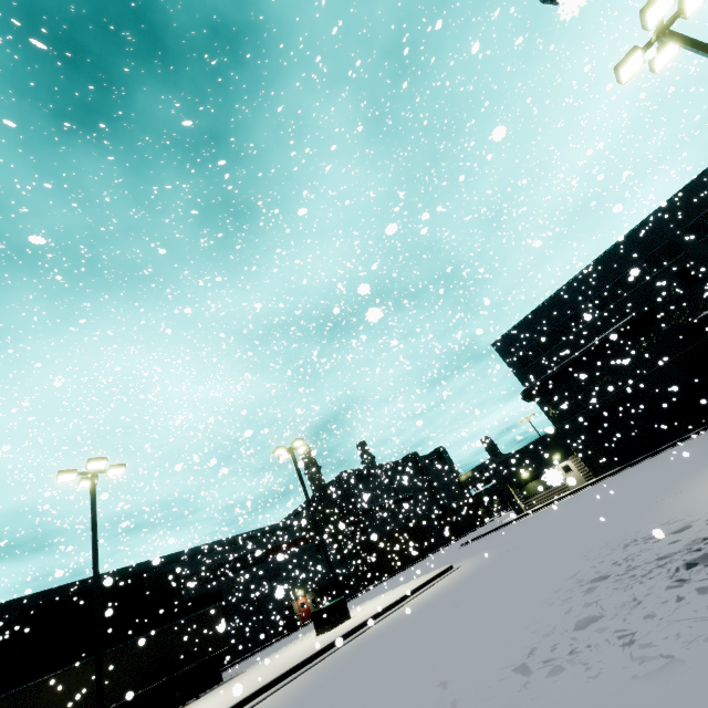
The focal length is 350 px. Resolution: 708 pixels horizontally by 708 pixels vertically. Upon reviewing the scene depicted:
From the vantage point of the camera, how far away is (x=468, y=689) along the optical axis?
4473mm

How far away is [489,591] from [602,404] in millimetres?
27259

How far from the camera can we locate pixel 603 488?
849 inches

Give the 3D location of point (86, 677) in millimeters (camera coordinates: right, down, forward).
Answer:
(-13195, 15982, 17484)

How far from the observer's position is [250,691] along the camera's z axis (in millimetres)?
10734

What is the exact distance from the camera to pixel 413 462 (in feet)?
230

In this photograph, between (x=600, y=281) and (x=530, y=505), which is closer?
(x=600, y=281)

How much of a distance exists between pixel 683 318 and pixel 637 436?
9.80 m

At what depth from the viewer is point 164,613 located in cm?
2439

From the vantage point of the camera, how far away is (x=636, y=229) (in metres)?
29.6

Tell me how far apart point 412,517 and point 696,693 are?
206 ft

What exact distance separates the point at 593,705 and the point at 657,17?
48.2ft

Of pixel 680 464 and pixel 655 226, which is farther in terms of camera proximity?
pixel 655 226

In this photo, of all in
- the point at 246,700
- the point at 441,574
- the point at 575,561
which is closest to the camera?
the point at 575,561

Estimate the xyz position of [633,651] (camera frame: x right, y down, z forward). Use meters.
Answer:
(2.75, 2.93, 3.49)

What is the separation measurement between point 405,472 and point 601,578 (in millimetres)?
63696

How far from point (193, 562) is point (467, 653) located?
39.7 metres

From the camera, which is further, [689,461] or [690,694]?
[689,461]

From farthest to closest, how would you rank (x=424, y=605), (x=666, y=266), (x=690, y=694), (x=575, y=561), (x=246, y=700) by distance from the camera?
(x=666, y=266), (x=424, y=605), (x=246, y=700), (x=575, y=561), (x=690, y=694)

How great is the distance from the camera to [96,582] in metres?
13.6

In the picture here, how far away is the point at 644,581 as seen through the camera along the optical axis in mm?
5008

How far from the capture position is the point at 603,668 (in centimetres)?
347

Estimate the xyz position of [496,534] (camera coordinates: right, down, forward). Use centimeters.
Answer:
(1148, 1461, 2859)
